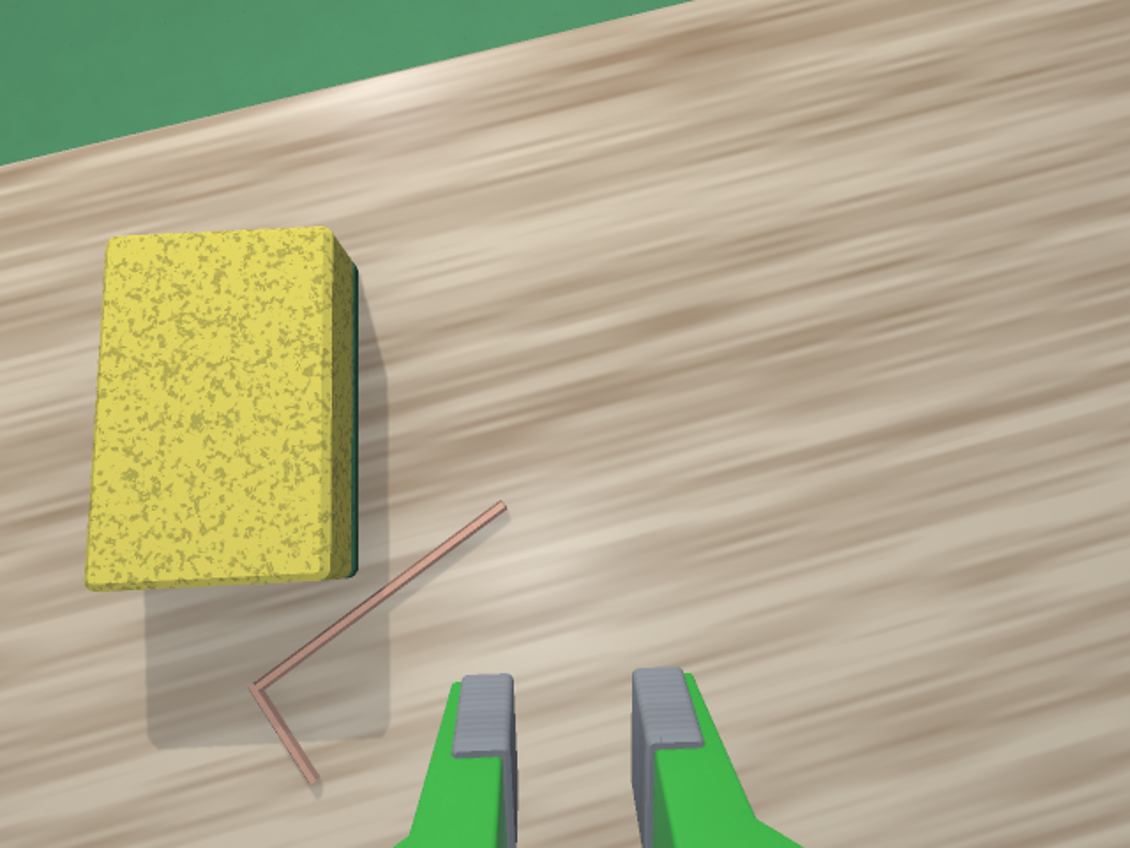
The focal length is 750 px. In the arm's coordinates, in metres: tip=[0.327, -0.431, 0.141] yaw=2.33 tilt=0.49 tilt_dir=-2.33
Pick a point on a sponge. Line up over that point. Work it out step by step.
Sponge: at (225, 412)
Spot straight below the gripper: (570, 648)
Error right in the picture ≈ -0.087 m
Error up in the picture ≈ 0.064 m
Picture right, in the arm's axes = (cos(yaw), sin(yaw)) = (cos(2.33), sin(2.33)) = (-0.688, 0.725)
Picture up, in the arm's axes = (-sin(yaw), cos(yaw)) = (-0.725, -0.688)
Move = error right × picture right + error up × picture up = -0.087 × (-0.688, 0.725) + 0.064 × (-0.725, -0.688) = (0.013, -0.107) m
New position = tip + move = (0.327, -0.431) + (0.013, -0.107) = (0.340, -0.538) m
Length of the move = √(0.013² + (-0.107)²) = 0.108 m
Already lined up (within 0.02 m)? 0.108 ≥ 0.02, so no
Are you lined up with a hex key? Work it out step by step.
Hex key: at (343, 626)
Spot straight below the gripper: (570, 648)
Error right in the picture ≈ -0.062 m
Error up in the picture ≈ 0.008 m
Picture right, in the arm's axes = (cos(yaw), sin(yaw)) = (cos(2.33), sin(2.33)) = (-0.688, 0.725)
Picture up, in the arm's axes = (-sin(yaw), cos(yaw)) = (-0.725, -0.688)
Move = error right × picture right + error up × picture up = -0.062 × (-0.688, 0.725) + 0.008 × (-0.725, -0.688) = (0.037, -0.050) m
New position = tip + move = (0.327, -0.431) + (0.037, -0.050) = (0.364, -0.481) m
Length of the move = √(0.037² + (-0.050)²) = 0.062 m
Lined up (within 0.02 m)? 0.062 ≥ 0.02, so no
